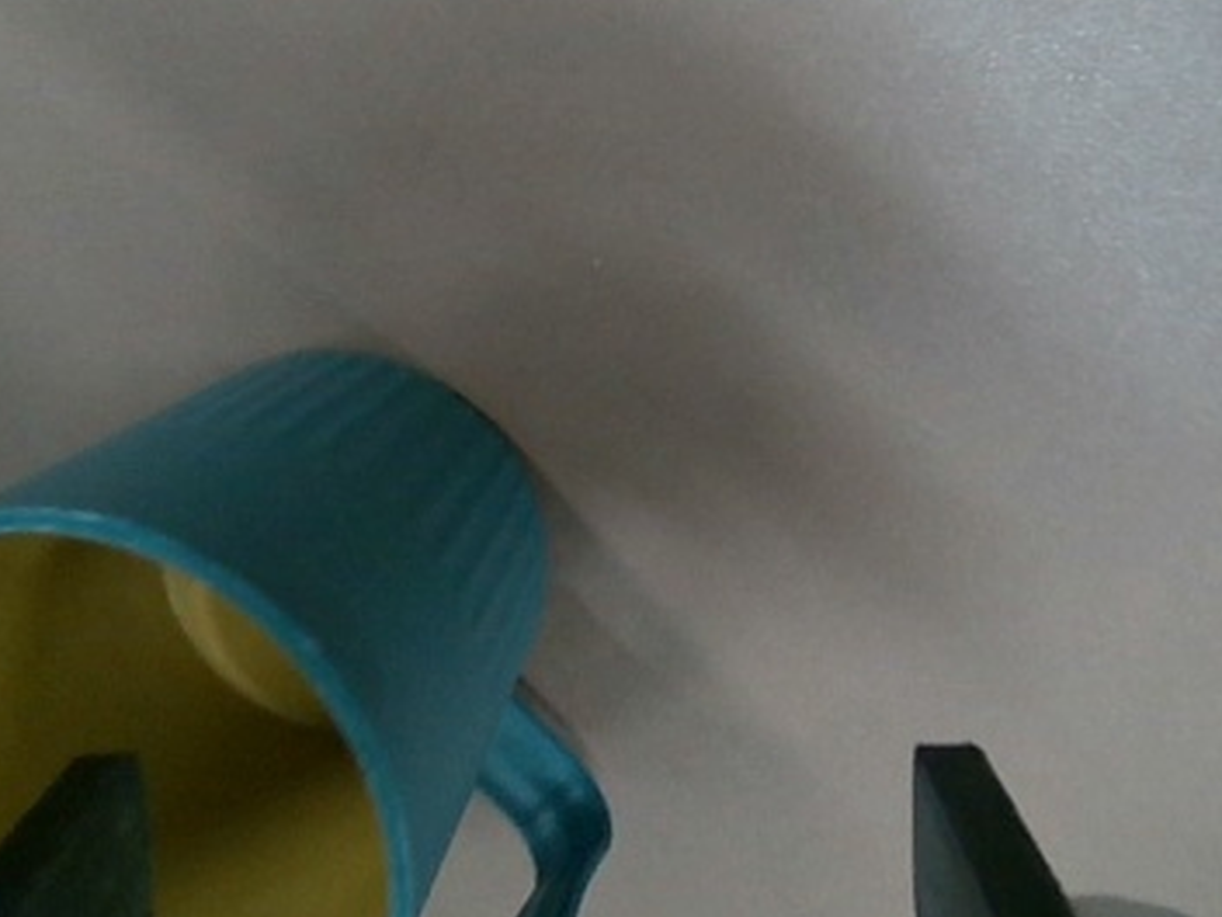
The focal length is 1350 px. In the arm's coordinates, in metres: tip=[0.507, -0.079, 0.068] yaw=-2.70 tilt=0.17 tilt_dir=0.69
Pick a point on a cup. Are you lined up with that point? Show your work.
Cup: at (275, 592)
Where the gripper would land: (617, 571)
Gap right in the picture ≈ -0.028 m
Gap up in the picture ≈ 0.025 m
Picture right, in the arm's axes = (cos(yaw), sin(yaw)) = (cos(-2.70), sin(-2.70)) = (-0.904, -0.427)
Picture up, in the arm's axes = (-sin(yaw), cos(yaw)) = (0.427, -0.904)
Move = gap right · picture right + gap up · picture up = -0.028 · (-0.904, -0.427) + 0.025 · (0.427, -0.904) = (0.036, -0.011) m
Goal = tip + move = (0.507, -0.079) + (0.036, -0.011) = (0.543, -0.090) m
Distance to move = √(0.036² + (-0.011)²) = 0.038 m
Lined up (within 0.02 m)? 0.038 ≥ 0.02, so no
